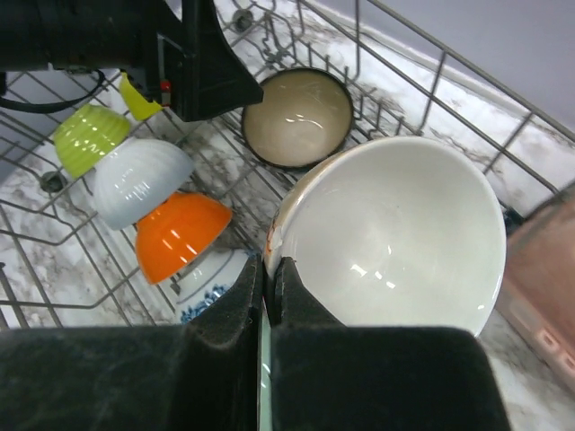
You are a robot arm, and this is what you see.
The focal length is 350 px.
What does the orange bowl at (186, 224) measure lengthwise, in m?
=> Probably 0.099 meters.
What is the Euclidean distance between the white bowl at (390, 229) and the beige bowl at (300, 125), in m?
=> Just about 0.251 meters.
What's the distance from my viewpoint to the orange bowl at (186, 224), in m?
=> 0.349 meters or so.
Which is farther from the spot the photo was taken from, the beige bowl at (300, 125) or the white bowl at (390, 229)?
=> The beige bowl is further.
